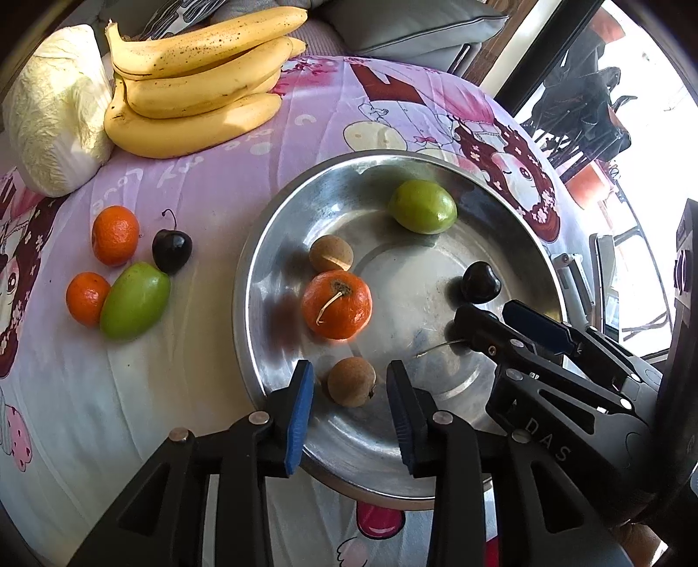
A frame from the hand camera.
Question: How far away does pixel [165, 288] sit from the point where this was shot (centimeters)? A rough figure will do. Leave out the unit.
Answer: 13

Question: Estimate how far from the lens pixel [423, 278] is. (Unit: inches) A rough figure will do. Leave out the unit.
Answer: 7

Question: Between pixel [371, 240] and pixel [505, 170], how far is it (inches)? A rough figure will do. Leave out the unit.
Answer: 8

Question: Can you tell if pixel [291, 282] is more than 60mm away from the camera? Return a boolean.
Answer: true

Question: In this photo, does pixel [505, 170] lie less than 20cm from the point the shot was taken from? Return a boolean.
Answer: false

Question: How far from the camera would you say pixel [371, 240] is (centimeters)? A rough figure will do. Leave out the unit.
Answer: 18

